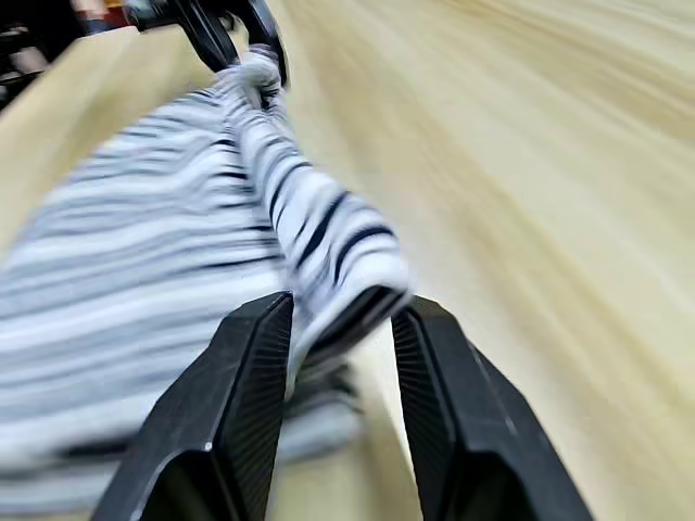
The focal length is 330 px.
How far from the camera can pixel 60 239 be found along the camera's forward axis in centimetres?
16.6

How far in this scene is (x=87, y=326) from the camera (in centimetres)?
13.3

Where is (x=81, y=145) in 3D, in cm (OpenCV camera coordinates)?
(-20.8, -10.4, 25.7)

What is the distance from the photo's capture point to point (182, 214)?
0.169 m

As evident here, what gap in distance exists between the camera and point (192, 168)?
0.629 ft

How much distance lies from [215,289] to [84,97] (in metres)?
0.355

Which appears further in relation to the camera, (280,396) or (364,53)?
(364,53)

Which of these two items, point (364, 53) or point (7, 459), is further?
point (364, 53)

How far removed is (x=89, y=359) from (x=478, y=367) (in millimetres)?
135

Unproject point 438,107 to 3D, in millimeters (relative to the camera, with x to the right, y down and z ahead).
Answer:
(65, -123, 238)

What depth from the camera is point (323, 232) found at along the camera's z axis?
0.102 metres

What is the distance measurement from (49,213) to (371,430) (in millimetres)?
206

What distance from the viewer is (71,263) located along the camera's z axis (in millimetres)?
156

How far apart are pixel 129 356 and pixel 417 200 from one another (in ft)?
0.481

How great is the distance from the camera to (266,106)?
0.635 feet

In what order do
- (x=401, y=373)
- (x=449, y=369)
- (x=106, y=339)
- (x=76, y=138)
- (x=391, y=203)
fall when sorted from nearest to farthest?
(x=449, y=369)
(x=401, y=373)
(x=106, y=339)
(x=391, y=203)
(x=76, y=138)

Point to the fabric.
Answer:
[327, 282]

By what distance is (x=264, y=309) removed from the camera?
0.254 ft
